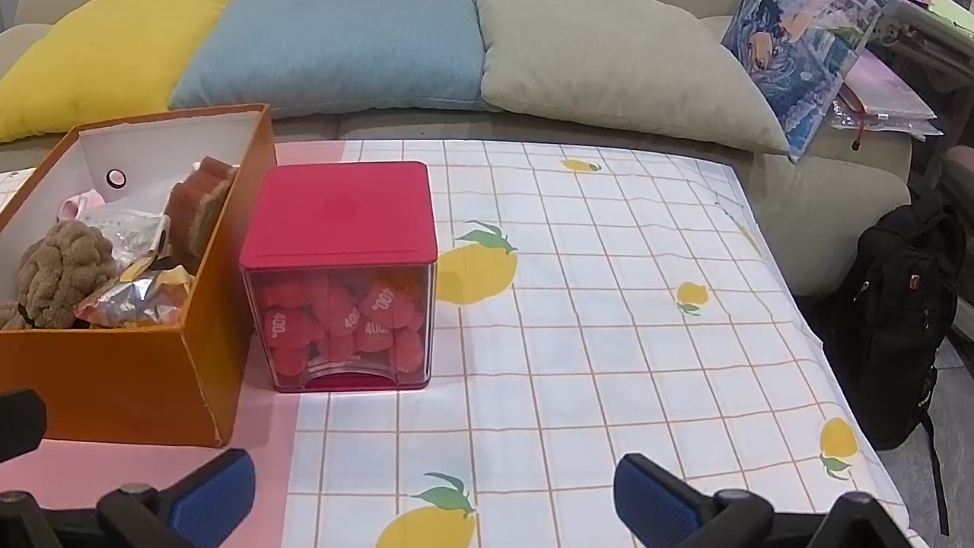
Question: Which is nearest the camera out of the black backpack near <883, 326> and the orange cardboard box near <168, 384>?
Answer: The orange cardboard box

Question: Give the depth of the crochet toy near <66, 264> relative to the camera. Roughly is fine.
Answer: 35 cm

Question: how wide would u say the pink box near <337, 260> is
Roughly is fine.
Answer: 11 cm

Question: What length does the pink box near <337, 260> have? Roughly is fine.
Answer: 16 cm

